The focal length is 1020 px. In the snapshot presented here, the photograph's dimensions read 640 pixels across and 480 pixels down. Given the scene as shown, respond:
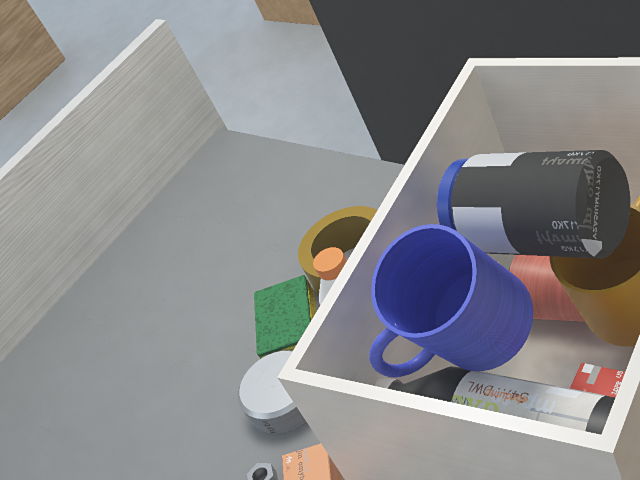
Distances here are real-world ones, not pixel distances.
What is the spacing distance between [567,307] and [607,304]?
12.0 cm

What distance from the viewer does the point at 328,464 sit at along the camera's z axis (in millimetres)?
931

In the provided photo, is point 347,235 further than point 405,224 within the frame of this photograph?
Yes

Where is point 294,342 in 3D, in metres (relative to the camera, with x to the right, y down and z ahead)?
(-0.027, 0.107, 1.069)

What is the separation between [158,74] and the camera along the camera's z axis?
4.502ft

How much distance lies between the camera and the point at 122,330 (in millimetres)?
1236

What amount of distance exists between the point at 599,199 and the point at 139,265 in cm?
69.8

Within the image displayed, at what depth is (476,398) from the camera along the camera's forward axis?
76.5 cm

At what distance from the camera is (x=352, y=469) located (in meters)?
0.840

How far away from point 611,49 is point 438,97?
0.338 m

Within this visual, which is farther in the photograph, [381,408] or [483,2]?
[483,2]

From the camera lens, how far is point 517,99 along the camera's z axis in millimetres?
964

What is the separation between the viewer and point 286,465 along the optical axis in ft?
3.111

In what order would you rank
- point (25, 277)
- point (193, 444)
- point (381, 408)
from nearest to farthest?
1. point (381, 408)
2. point (193, 444)
3. point (25, 277)

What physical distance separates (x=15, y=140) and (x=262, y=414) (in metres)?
2.703

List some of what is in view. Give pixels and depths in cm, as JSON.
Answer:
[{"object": "mug", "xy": [436, 291], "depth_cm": 82.1}, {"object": "jar", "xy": [537, 202], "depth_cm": 78.6}]

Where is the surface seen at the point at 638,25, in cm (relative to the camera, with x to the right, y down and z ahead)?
(38.3, -25.8, 123.2)

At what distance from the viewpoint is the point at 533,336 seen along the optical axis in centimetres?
98.8
